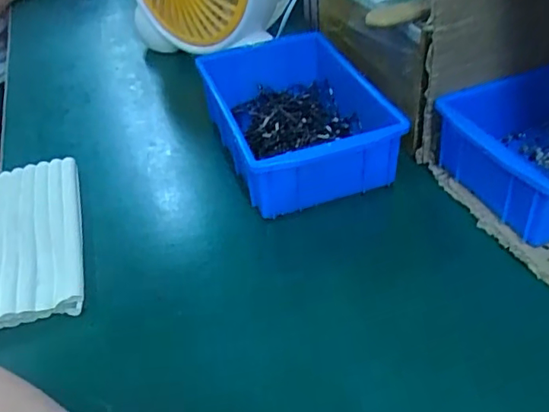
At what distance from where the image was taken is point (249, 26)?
0.597 m

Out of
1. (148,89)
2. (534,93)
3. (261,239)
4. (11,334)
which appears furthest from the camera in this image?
(148,89)

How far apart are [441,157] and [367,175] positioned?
0.071 meters

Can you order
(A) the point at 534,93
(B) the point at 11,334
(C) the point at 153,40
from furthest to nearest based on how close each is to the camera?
1. (C) the point at 153,40
2. (A) the point at 534,93
3. (B) the point at 11,334

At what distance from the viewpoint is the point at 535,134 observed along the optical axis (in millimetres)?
507

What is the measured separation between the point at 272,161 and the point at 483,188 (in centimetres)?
17.2

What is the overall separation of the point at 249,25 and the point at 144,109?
0.147 m

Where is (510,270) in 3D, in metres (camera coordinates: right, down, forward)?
(0.169, 0.046, 0.403)

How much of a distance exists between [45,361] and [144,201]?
0.545 feet

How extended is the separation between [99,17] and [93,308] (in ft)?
1.955

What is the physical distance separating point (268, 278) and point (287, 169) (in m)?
0.082

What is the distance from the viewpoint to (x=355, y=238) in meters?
0.435

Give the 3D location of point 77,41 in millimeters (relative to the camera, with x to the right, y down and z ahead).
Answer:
(-268, -224, 768)

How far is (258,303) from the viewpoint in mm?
401

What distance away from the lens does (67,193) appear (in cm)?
49.9

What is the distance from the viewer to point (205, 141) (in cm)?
57.0

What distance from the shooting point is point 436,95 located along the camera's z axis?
0.454 m

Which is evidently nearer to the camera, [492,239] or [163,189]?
[492,239]

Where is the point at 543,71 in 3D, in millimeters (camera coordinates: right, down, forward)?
(232, -116, 487)

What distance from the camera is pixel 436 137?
47.9 centimetres

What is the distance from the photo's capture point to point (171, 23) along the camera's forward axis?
0.704 metres

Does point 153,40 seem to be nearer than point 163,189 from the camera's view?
No

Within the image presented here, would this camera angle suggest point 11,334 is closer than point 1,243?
Yes
